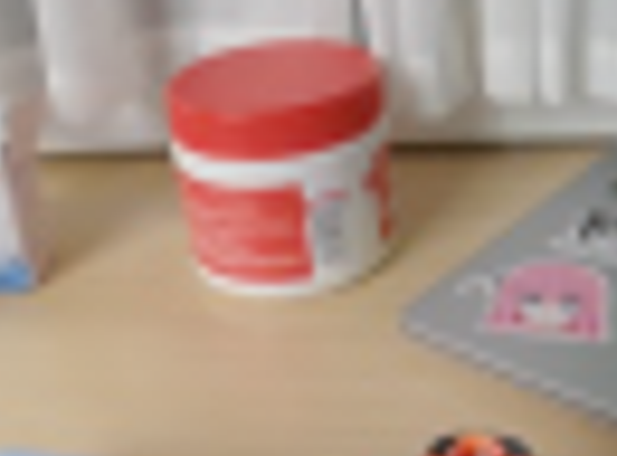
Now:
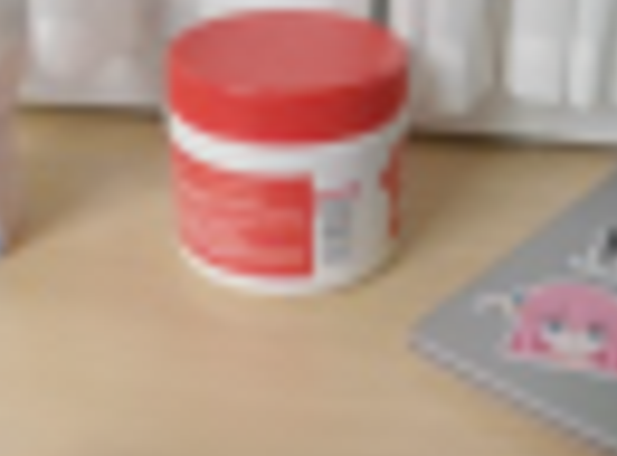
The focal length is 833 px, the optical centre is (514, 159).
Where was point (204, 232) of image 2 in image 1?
[211, 246]
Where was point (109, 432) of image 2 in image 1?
[134, 426]
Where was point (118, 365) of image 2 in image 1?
[142, 369]
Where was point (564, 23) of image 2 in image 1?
[529, 25]
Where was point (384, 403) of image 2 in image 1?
[380, 382]
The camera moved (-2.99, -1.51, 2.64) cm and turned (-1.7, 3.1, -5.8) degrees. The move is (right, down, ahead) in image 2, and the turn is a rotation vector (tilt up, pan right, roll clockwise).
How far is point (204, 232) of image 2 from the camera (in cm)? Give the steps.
Same point in image 1: (211, 246)
Lens distortion: too large to triangulate
Depth by eye ≈ 30.8 cm
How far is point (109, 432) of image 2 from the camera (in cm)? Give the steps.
Same point in image 1: (134, 426)
Lens distortion: too large to triangulate
Depth by eye ≈ 24.1 cm
